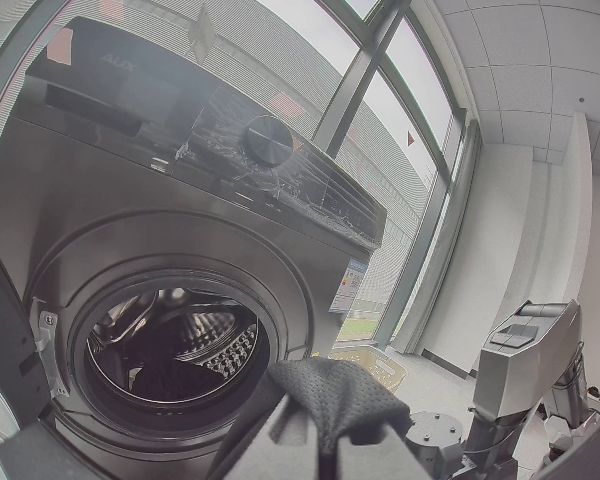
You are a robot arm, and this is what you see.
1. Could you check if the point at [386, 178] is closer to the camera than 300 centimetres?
Yes
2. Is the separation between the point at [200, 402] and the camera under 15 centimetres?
No
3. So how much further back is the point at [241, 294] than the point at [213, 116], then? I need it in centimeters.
7.5 centimetres
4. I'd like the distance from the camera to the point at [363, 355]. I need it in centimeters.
89.0 centimetres
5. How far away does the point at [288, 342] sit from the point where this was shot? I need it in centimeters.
34.7 centimetres
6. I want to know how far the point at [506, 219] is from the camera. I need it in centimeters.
159.4 centimetres
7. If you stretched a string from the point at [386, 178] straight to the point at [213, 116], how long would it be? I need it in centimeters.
142.3 centimetres
